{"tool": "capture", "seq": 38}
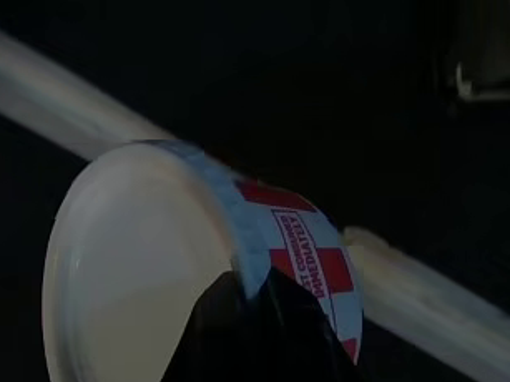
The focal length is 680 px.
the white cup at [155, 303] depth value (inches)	5.4
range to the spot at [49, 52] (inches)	19.7
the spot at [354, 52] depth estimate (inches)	18.9
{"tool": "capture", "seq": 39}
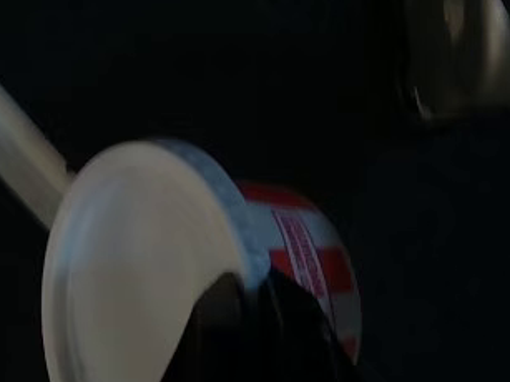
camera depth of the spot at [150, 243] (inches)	5.6
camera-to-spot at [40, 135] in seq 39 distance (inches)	18.9
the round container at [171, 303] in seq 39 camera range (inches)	5.5
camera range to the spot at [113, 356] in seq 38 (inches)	5.8
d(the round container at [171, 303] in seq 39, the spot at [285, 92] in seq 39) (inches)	13.7
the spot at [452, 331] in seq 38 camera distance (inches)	22.4
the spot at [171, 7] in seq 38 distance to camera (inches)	18.9
